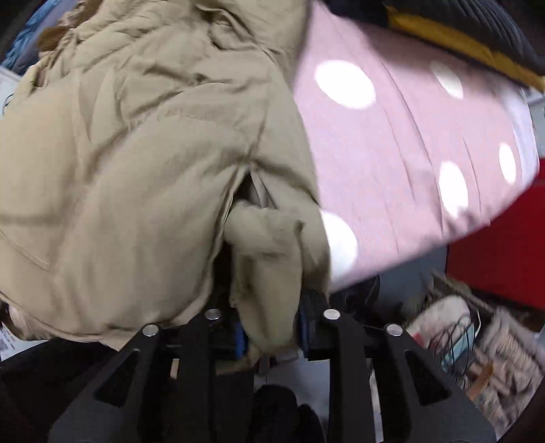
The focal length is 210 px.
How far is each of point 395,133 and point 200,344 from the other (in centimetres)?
25.4

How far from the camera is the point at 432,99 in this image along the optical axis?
18.8 cm

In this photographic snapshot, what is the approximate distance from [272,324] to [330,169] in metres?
0.153

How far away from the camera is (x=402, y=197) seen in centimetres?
20.0

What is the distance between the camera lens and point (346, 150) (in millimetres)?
189

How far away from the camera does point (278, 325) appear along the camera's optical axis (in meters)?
0.086

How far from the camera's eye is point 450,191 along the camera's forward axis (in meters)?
0.199

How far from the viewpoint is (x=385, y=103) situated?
0.188 meters

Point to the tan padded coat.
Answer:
(136, 153)

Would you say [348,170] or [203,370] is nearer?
[203,370]

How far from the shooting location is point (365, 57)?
183 millimetres

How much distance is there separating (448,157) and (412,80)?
0.116 metres

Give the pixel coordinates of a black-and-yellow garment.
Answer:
[459,30]

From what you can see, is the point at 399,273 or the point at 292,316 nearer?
the point at 292,316

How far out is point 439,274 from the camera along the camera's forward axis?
0.985m

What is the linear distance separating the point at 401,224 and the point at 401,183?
0.148 feet

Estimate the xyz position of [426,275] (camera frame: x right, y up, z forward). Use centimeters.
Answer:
(91.8, -30.2, 98.1)

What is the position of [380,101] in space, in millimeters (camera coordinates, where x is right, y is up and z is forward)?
(123, 143, 187)
